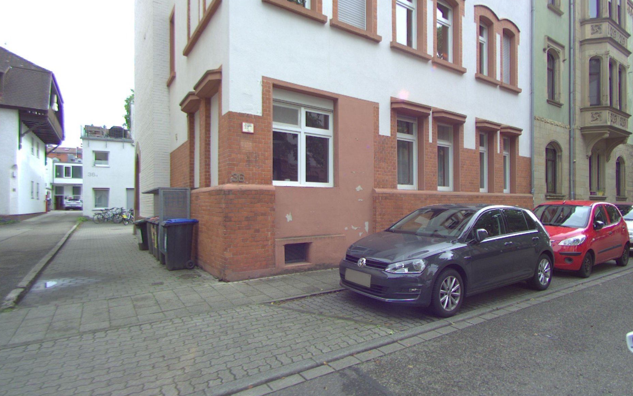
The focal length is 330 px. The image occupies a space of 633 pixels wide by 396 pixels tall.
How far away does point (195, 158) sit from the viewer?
28.0ft

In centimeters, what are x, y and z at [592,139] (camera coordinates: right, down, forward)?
(1290, -260, 1558)

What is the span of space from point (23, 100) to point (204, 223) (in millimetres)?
24465

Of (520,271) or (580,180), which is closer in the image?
(520,271)

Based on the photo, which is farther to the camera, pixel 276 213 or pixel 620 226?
pixel 620 226

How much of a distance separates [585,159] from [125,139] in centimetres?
3224

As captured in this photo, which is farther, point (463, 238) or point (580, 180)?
point (580, 180)

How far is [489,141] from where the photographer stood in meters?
11.2

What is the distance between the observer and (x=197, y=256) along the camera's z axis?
7414mm

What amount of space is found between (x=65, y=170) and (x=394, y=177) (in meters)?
59.4

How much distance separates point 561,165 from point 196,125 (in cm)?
1466

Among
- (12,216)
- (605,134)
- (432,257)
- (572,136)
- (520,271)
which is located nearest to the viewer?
(432,257)

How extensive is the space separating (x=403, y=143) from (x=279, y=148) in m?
4.74

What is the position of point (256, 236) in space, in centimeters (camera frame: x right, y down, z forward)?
(-113, 69, 633)

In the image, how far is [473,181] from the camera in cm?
1055

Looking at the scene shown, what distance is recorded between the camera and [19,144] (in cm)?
2367

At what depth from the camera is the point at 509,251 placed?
5.28m

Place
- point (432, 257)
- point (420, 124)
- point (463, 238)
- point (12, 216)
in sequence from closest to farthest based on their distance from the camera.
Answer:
point (432, 257) < point (463, 238) < point (420, 124) < point (12, 216)

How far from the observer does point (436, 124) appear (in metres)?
10.1

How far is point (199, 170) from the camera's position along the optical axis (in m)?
7.57

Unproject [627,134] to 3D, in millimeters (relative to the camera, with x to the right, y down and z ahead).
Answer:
(17752, -3488, 19030)

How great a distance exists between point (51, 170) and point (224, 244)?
56.8 meters

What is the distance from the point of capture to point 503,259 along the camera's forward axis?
5.06m
